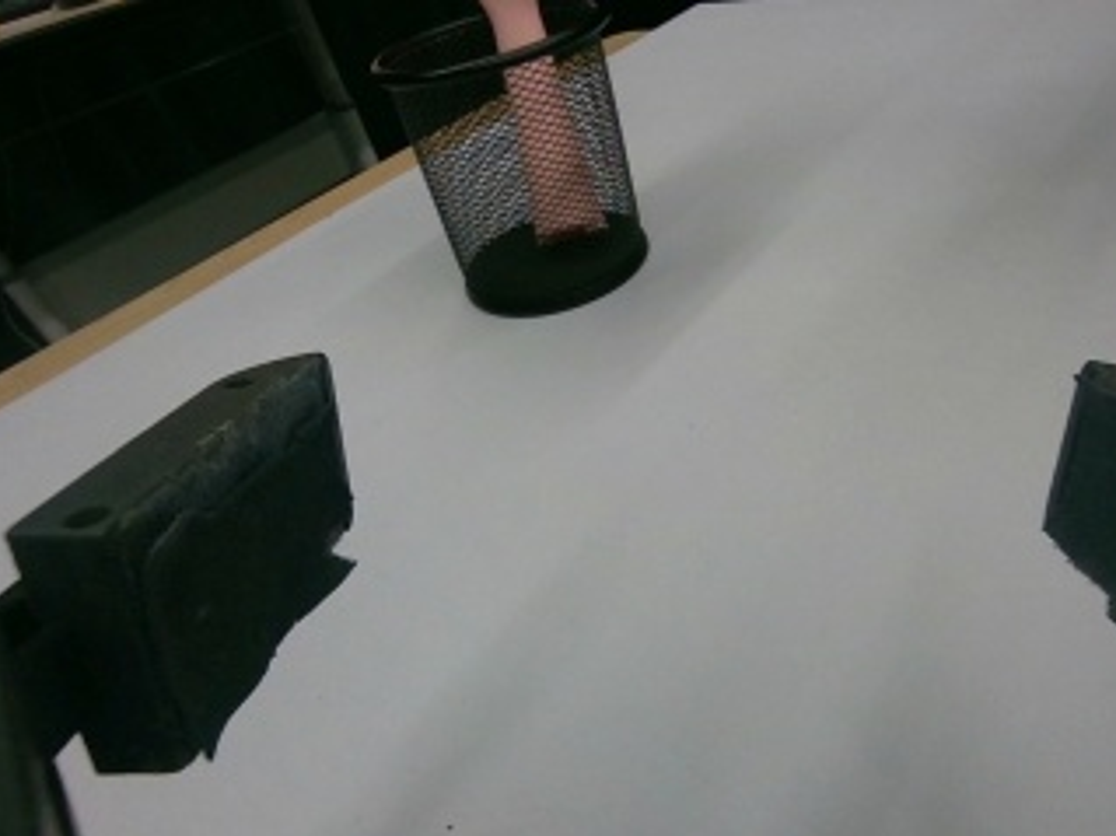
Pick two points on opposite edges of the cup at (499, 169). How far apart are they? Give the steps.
Physical span ~ 7.7 cm
Opposite edges: (434, 198), (617, 117)
Span in the image = sqrt((617 - 434)**2 + (198 - 117)**2) = 200 px
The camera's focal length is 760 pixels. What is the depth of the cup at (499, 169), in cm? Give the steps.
Depth = focal length * physical span / span in the image = 760 * 7.7 / 200 = 29.3 cm
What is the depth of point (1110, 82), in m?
0.383
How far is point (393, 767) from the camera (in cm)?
17.2
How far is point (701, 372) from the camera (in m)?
0.262
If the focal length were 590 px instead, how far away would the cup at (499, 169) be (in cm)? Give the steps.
Depth = focal length * physical span / span in the image = 590 * 7.7 / 200 = 22.7 cm
